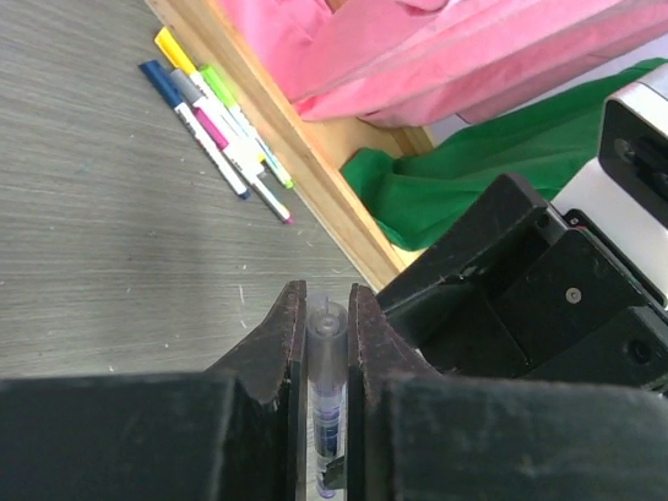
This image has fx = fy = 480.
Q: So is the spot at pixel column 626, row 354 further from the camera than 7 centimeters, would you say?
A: yes
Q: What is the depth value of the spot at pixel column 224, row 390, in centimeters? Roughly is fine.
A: Looks like 4 centimeters.
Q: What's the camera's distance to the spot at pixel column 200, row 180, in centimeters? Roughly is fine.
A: It's about 41 centimeters away.
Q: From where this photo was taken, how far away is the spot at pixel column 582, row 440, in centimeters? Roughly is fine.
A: Close to 3 centimeters.
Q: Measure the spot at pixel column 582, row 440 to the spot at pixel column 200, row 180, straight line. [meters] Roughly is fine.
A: Roughly 0.41 meters.
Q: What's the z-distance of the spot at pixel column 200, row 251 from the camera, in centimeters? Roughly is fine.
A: About 40 centimeters.
